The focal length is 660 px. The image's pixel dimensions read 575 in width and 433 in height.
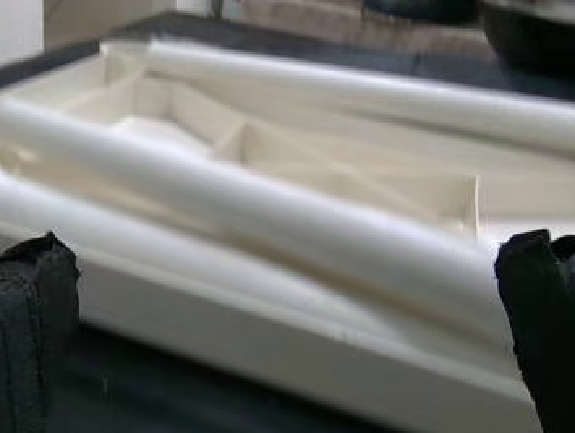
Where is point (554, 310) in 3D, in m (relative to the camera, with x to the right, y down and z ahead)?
(0.035, 0.012, 0.090)

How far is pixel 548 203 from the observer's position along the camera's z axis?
414mm

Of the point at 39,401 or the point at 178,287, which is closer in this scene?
the point at 39,401

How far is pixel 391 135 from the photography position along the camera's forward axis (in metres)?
0.456

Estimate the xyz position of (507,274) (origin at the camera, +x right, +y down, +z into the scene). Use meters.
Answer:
(0.034, 0.009, 0.104)

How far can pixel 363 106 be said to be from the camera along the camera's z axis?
46.0cm

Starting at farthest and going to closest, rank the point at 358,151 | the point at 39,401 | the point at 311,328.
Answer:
the point at 358,151, the point at 311,328, the point at 39,401

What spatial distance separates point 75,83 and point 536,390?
1.503 feet

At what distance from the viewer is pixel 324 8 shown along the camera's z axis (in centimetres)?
114.8

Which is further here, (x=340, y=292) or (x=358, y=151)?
(x=358, y=151)

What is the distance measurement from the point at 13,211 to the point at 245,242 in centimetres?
9.2

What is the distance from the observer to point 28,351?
0.081 metres

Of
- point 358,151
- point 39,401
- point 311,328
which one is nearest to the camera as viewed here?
point 39,401

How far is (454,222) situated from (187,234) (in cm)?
18.1

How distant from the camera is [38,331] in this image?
8.5cm

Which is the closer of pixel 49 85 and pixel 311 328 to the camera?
pixel 311 328

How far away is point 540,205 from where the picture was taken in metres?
0.412

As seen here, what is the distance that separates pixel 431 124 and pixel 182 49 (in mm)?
192

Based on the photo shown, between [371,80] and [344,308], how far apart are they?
27.1 centimetres

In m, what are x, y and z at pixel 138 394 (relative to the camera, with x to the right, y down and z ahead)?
(-0.053, 0.063, 0.231)

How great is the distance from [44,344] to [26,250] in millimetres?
15

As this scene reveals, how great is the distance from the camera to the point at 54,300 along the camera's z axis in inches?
3.61

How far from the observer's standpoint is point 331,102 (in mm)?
462
